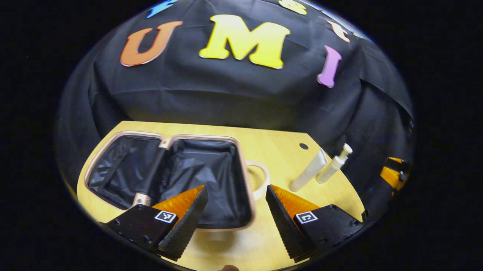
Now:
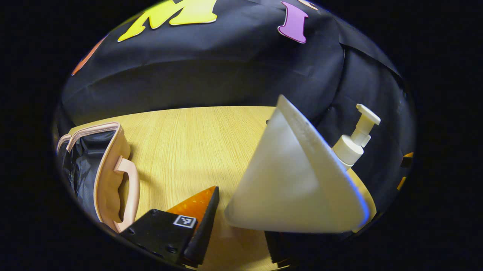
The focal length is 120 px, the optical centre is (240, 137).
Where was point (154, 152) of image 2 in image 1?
[244, 156]
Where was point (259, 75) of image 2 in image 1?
[299, 112]
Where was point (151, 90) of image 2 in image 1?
[228, 111]
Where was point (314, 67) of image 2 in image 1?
[335, 105]
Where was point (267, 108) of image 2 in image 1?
[300, 134]
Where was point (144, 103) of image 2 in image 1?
[220, 118]
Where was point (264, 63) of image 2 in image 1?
[303, 104]
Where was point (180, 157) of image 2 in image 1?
[262, 160]
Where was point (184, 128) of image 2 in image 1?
[257, 143]
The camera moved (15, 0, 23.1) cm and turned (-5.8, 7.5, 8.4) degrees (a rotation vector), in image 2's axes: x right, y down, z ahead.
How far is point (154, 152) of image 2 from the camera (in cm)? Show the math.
In image 1: (244, 156)
Lens distortion: too large to triangulate
Depth by eye: about 20.5 cm
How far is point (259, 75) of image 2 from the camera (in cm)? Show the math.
In image 1: (299, 112)
Lens distortion: too large to triangulate
Depth by eye: about 39.6 cm
